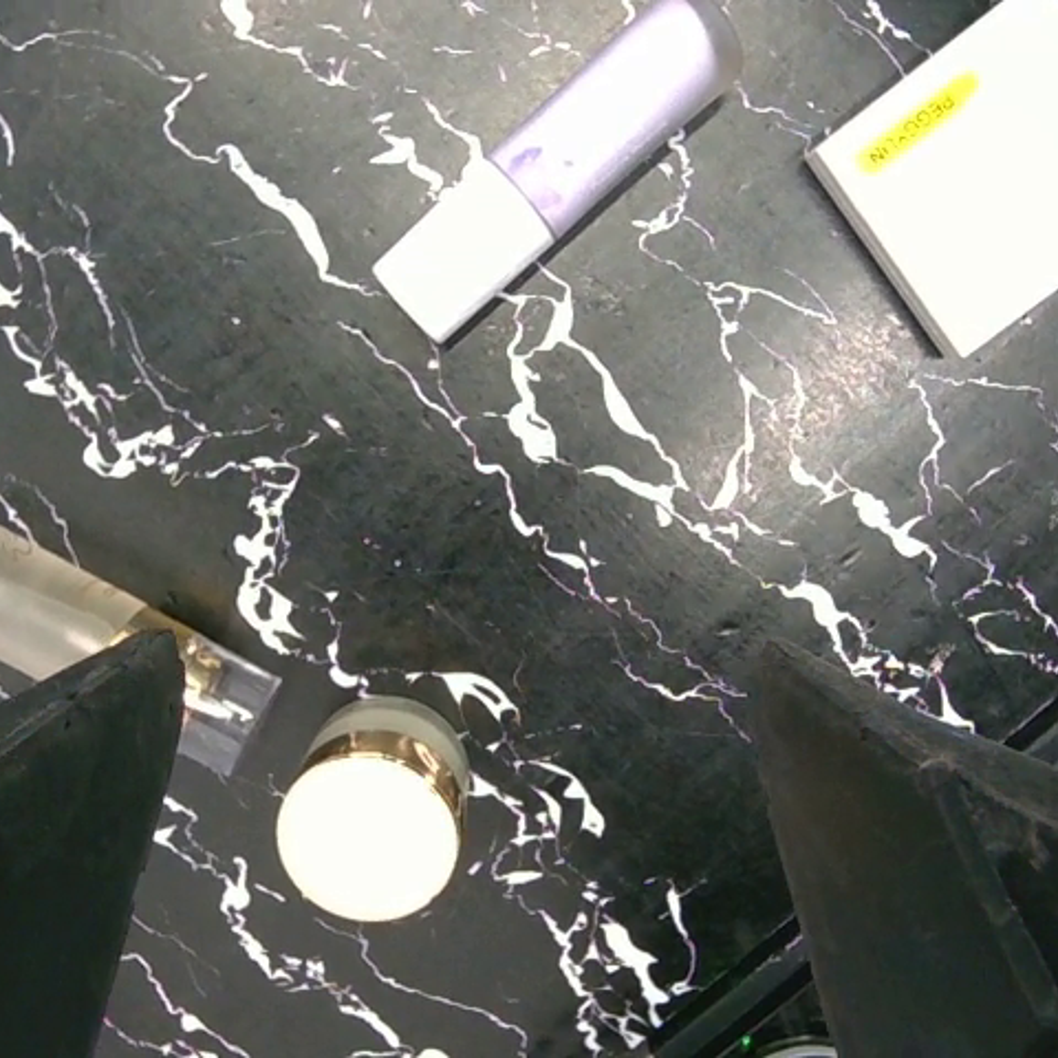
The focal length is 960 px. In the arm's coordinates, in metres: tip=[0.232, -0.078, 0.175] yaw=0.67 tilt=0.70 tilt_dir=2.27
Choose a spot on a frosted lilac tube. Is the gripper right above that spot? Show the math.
Frosted lilac tube: at (666, 67)
Going straight down, the gripper lands at: (481, 502)
Error right in the image ≈ 0.050 m
Error up in the image ≈ 0.124 m
Image right, in the arm's axes = (cos(yaw), sin(yaw)) = (cos(0.67), sin(0.67)) = (0.784, 0.621)
Image up, in the arm's axes = (-sin(yaw), cos(yaw)) = (-0.621, 0.784)
Move = error right * image right + error up * image up = 0.050 * (0.784, 0.621) + 0.124 * (-0.621, 0.784) = (-0.038, 0.128) m
Goal = tip + move = (0.232, -0.078) + (-0.038, 0.128) = (0.194, 0.050) m
Distance to move = sqrt((-0.038)^2 + 0.128^2) = 0.134 m
Lined up (within 0.02 m)? 0.134 >= 0.02, so no
